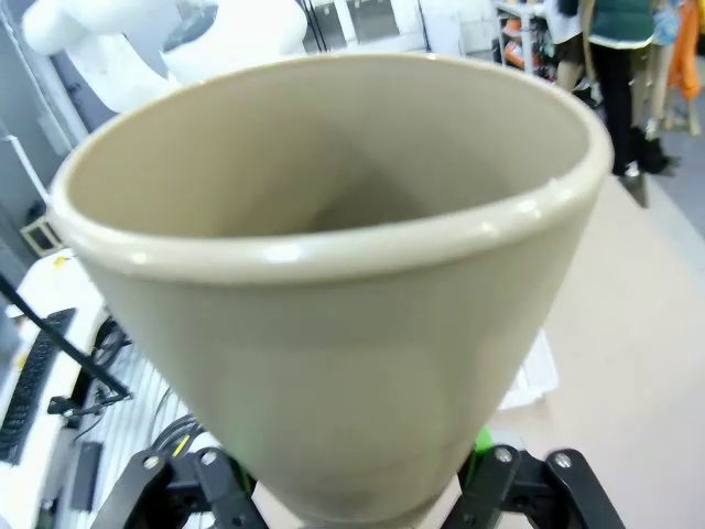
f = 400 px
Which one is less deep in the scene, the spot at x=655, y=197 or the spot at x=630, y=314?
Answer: the spot at x=630, y=314
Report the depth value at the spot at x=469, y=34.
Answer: approximately 321.7 centimetres
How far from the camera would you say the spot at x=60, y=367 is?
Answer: approximately 72.4 centimetres
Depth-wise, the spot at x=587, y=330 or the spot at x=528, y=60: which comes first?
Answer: the spot at x=587, y=330
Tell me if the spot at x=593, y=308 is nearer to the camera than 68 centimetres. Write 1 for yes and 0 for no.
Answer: 1
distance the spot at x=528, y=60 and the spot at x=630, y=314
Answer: approximately 266.8 centimetres
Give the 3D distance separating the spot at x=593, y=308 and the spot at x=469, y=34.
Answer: approximately 373.6 centimetres
